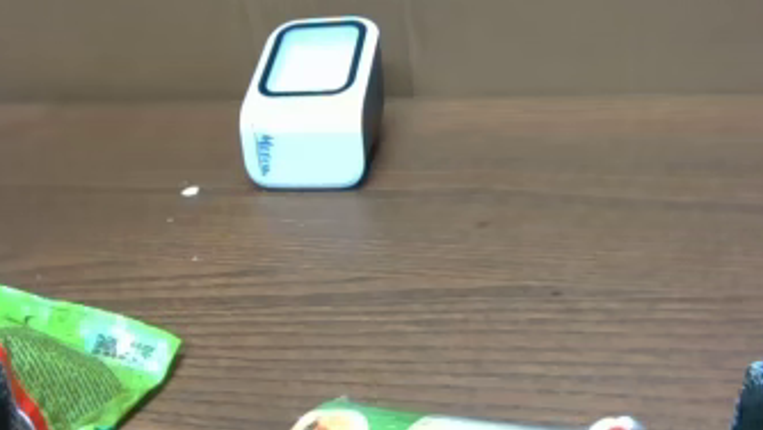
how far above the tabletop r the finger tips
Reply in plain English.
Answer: The drop is 187mm.
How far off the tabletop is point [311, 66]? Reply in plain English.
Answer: It's 74mm up.
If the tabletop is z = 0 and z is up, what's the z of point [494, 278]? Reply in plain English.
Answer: It's 0mm up.
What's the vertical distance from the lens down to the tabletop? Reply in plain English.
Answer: The camera is at 258mm.
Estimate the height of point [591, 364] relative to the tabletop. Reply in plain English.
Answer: It's 0mm up.
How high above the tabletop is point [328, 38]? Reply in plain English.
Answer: It's 85mm up.
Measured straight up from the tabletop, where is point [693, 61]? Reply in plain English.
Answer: It's 26mm up.
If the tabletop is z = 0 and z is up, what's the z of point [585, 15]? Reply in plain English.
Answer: Its height is 66mm.
